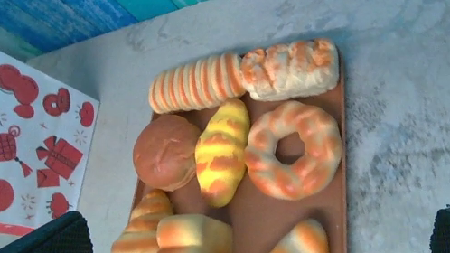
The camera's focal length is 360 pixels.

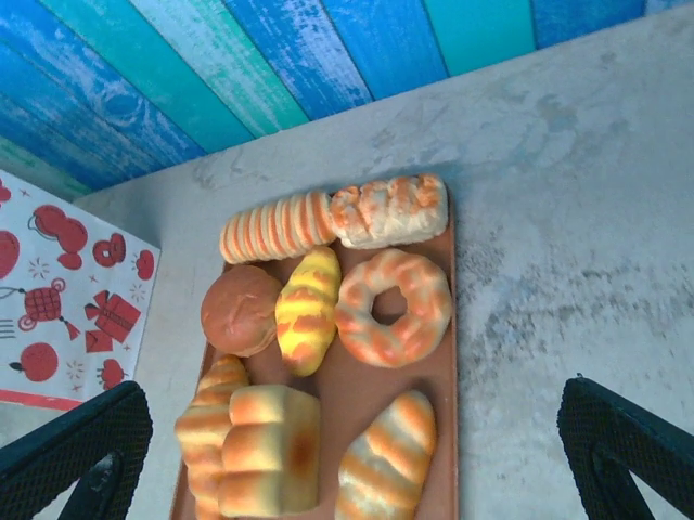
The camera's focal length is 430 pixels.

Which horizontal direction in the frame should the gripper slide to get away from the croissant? right
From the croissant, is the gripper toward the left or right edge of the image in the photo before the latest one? right
